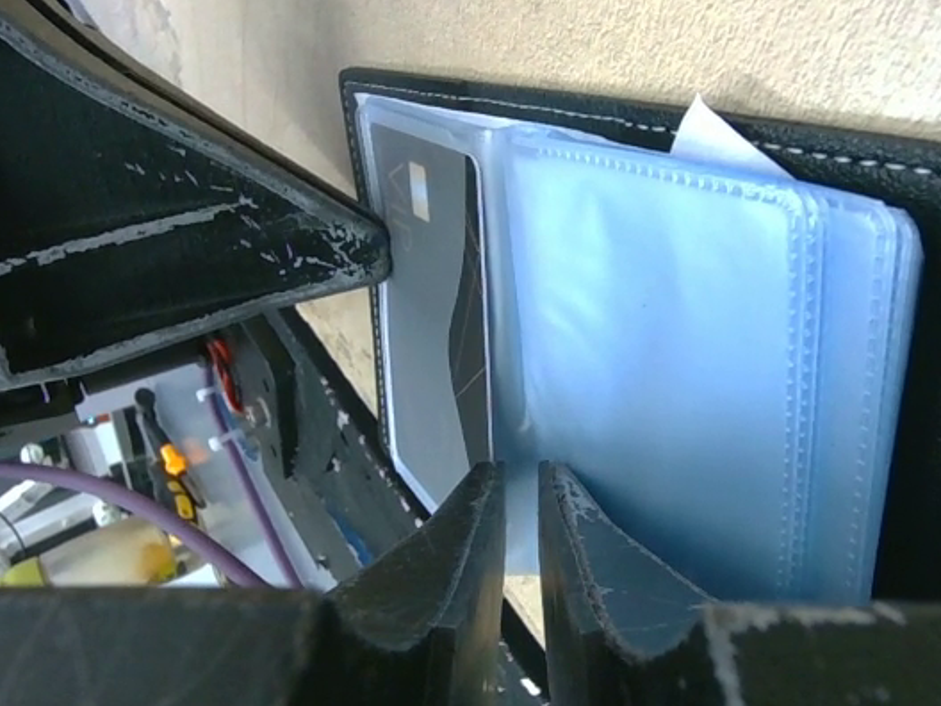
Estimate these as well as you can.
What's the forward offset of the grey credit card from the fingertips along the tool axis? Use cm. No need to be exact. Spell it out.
five centimetres
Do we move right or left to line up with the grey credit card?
left
